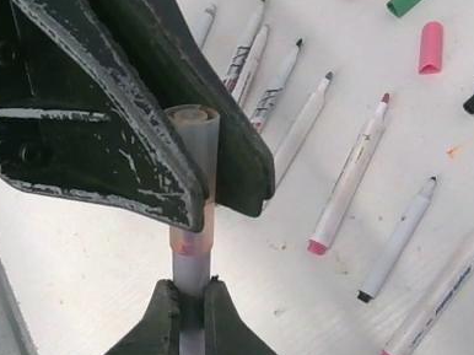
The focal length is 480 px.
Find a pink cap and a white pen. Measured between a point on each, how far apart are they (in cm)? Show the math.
Pink cap: pixel (431, 57), depth ≈ 29.4 cm
White pen: pixel (411, 216), depth ≈ 28.2 cm
Offset across the image ≈ 10.1 cm
Depth offset = 29.4 - 28.2 = 1.2 cm
Total distance = sqrt(offset across the image^2 + depth offset^2) = sqrt(10.1^2 + 1.2^2) = 10.2 cm
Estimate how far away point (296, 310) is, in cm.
30.5
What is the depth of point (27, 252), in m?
0.42
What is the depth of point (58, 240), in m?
0.41
